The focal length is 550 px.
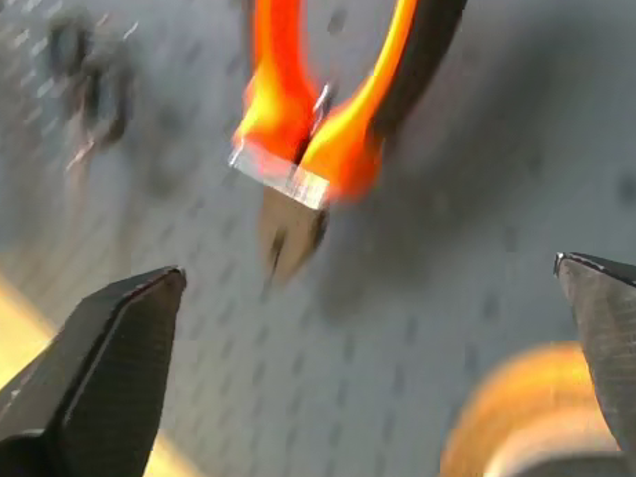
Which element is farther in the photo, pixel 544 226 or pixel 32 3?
pixel 32 3

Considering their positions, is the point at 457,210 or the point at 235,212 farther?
the point at 235,212

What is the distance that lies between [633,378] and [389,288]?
0.115m

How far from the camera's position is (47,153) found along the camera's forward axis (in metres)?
0.350

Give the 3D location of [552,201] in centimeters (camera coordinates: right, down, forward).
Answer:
(6.3, -1.0, 14.6)

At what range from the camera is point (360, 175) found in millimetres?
158

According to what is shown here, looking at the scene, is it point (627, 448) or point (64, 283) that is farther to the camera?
point (64, 283)

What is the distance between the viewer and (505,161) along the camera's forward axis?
0.151 m

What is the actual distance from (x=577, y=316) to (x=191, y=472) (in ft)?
1.045

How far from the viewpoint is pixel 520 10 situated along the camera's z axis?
13.7 centimetres

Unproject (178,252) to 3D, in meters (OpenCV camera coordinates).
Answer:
(-0.071, 0.007, 0.280)

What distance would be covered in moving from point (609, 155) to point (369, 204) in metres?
0.076

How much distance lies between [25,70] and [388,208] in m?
0.274

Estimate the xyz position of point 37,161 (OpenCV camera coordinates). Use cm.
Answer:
(-18.9, -5.2, 36.7)

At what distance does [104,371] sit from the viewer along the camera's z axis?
7.1 cm

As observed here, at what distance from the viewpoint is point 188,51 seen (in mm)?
224

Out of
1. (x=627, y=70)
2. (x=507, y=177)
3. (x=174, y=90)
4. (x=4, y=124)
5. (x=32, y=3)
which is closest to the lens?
(x=627, y=70)

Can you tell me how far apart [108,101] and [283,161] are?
145 millimetres

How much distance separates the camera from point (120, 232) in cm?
31.2

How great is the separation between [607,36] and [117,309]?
0.124m

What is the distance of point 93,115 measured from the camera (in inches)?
11.18

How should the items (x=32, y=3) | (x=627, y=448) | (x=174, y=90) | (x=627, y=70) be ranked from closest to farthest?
(x=627, y=448), (x=627, y=70), (x=174, y=90), (x=32, y=3)

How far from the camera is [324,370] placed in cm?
23.3
